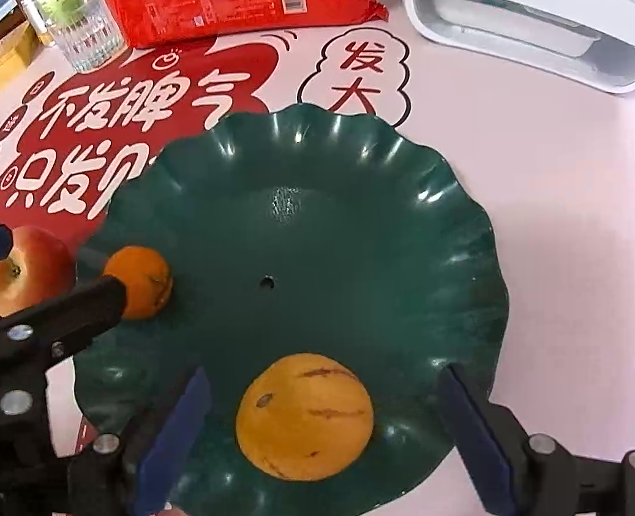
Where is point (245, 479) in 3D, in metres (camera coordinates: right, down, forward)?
(-0.033, 0.100, 0.146)

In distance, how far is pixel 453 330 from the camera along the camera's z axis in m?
0.164

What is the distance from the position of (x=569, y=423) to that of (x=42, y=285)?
1.035 feet

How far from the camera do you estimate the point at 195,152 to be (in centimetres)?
23.1

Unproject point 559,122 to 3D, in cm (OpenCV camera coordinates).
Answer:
(19.7, -11.2, 24.5)

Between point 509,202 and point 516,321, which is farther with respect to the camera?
point 509,202

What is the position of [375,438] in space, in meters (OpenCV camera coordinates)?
(0.025, 0.078, 0.148)

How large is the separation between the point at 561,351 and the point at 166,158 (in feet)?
0.888

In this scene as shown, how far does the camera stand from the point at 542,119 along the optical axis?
24.7cm

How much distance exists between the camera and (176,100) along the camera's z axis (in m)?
0.297

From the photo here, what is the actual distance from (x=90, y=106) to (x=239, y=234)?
0.264 metres

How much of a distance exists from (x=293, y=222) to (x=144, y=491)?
0.168 m

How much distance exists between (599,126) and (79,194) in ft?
1.462

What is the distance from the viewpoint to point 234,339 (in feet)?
0.618

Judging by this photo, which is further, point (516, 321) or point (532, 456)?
point (516, 321)

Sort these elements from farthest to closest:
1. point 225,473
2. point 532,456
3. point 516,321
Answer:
point 516,321, point 225,473, point 532,456

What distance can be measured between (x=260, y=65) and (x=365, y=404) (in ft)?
0.965

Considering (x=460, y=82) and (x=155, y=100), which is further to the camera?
(x=155, y=100)

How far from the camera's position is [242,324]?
0.191 meters

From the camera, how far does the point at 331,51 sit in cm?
30.2

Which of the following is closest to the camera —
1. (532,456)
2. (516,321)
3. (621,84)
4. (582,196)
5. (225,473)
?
(532,456)

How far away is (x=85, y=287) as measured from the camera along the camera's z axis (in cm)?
10.4

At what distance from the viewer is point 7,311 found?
17.5 cm
